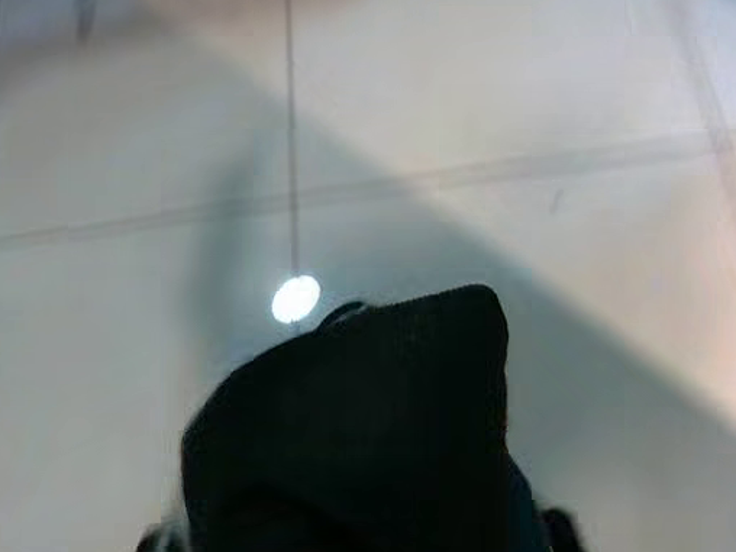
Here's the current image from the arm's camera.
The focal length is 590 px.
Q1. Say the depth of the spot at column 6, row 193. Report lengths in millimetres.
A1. Its depth is about 913 millimetres.

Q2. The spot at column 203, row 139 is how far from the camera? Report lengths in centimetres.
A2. Close to 89.6 centimetres.

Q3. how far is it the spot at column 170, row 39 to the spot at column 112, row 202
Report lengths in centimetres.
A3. Looks like 30.6 centimetres.

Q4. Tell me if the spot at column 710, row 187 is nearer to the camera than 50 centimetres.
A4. no

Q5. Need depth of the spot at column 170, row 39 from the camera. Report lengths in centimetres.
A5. Depth: 97.9 centimetres.

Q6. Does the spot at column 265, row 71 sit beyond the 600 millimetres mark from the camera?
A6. yes

